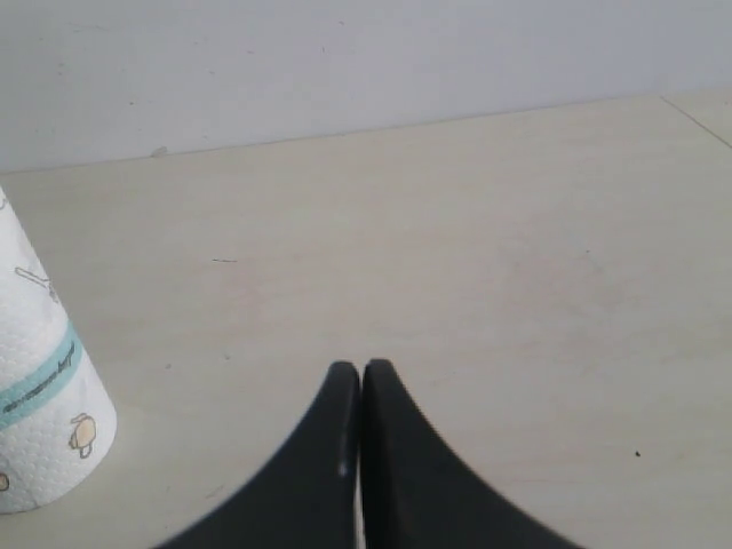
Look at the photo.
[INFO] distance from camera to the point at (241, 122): 66.2 centimetres.
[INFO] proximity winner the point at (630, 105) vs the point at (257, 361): The point at (257, 361).
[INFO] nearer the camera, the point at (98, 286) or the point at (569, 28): The point at (98, 286).
